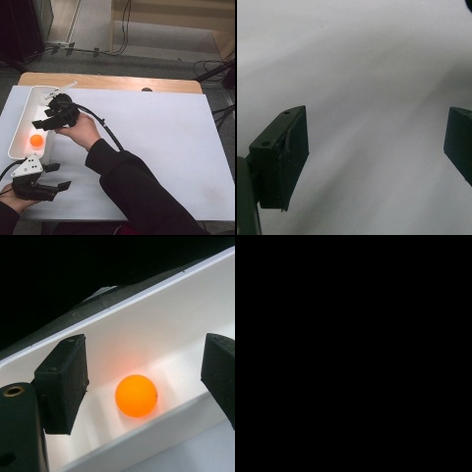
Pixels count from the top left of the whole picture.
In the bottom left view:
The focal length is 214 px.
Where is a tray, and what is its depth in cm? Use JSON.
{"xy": [197, 310], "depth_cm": 20.5}
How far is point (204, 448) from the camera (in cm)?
18.8
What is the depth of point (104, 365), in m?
0.21
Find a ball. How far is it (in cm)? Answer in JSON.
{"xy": [135, 395], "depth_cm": 20.4}
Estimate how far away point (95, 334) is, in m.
0.18
